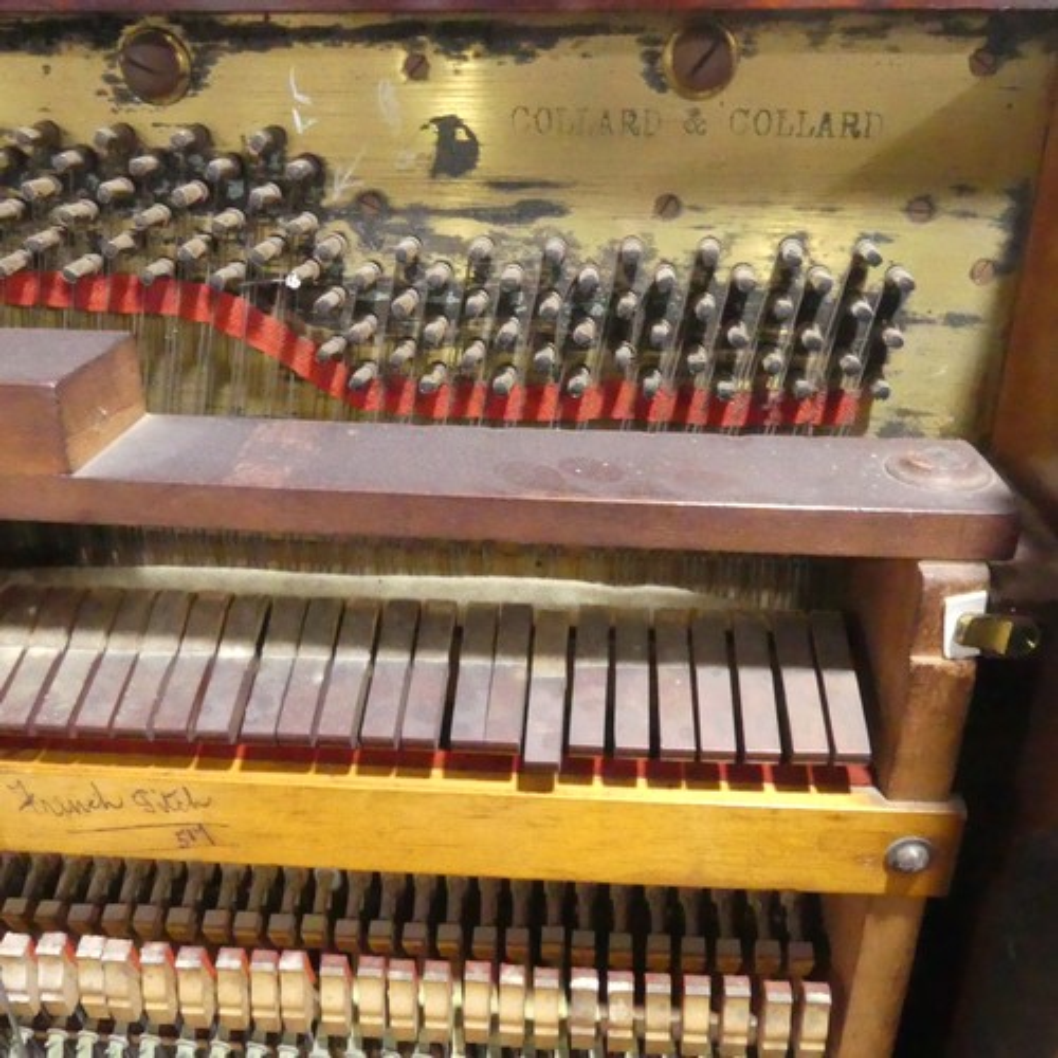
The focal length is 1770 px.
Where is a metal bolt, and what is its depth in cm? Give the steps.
Position in the image: (155, 66)
Endpoints: (134, 30), (174, 102)
Apparent size = √((174 − 134)² + (102 − 30)²) = 82 px
True size ≈ 2.9 cm
Distance = focal length × true size / apparent size = 1770 × 2.9 / 82 = 62.6 cm
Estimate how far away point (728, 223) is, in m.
0.63
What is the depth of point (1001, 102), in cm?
61.5
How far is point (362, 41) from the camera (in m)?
0.62
